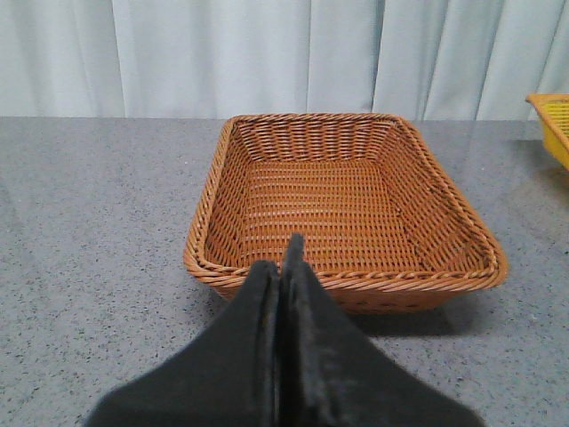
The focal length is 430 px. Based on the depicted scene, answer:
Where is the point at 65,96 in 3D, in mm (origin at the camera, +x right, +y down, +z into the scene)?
(-371, -164, 742)

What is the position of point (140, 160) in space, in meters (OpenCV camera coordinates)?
(-0.205, -0.047, 0.617)

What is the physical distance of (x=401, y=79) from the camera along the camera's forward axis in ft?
2.417

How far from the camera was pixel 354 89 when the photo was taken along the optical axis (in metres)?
0.749

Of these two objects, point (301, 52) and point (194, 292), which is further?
point (301, 52)

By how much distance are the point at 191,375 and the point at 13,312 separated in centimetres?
37.4

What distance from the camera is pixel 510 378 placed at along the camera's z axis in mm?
315

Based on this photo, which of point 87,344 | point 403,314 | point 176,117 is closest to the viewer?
point 87,344

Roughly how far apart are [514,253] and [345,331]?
16.61 inches

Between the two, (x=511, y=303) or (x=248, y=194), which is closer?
(x=511, y=303)

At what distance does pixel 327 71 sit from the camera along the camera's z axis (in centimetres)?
72.9

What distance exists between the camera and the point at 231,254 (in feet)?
1.321

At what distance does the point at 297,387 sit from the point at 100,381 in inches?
11.31

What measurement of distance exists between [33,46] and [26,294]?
19.16 inches

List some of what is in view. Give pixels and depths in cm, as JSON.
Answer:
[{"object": "brown wicker basket", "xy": [347, 280], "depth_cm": 30.3}]

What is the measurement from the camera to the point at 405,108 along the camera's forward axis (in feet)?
2.519

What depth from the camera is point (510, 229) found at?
481mm

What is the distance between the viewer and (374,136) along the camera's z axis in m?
0.591
